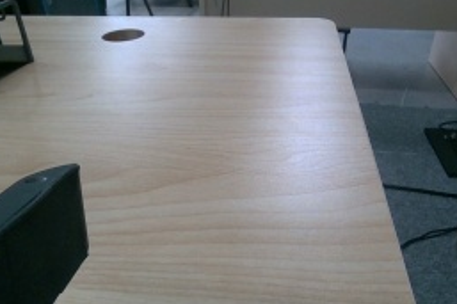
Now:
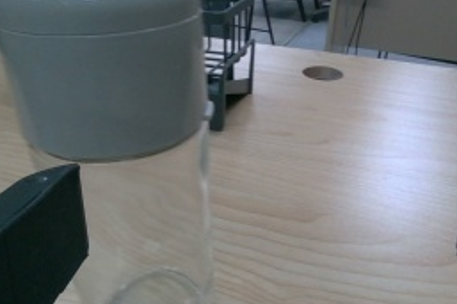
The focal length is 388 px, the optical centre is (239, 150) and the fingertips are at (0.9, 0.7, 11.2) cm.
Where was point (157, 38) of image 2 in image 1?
out of view
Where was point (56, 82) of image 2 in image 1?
out of view
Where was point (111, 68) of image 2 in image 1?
out of view
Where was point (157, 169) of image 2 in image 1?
out of view
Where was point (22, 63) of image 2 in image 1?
out of view
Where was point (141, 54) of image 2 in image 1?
out of view
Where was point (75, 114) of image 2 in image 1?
out of view
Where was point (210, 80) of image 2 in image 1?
out of view
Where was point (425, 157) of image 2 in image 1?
[186, 96]
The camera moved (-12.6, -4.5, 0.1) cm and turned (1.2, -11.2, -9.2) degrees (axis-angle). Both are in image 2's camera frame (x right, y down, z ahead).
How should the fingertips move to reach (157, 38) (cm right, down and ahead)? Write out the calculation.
Match in image 1: out of view, so can't triangulate
Estimated depth ~ 12.3 cm
Right of the camera = (x - centre x) * depth / focal length = (157 - 239) * 12.3 / 388 = -2.6 cm
Down from the camera = (y - centre y) * depth / focal length = (38 - 150) * 12.3 / 388 = -3.6 cm
Offset = (right, down, depth) - fingertips = (-2.6, -3.6, 12.3) - (0.9, 0.7, 11.2) = (-3.5, -4.3, 1.1) cm
Between the fingers? no
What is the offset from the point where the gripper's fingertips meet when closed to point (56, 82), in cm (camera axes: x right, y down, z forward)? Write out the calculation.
Match in image 1: out of view, so can't triangulate
Estimated depth ~ 12.0 cm
Right of the camera = (x - centre x) * depth / focal length = (56 - 239) * 12.0 / 388 = -5.7 cm
Down from the camera = (y - centre y) * depth / focal length = (82 - 150) * 12.0 / 388 = -2.1 cm
Offset = (right, down, depth) - fingertips = (-5.7, -2.1, 12.0) - (0.9, 0.7, 11.2) = (-6.6, -2.8, 0.8) cm
Between the fingers? no
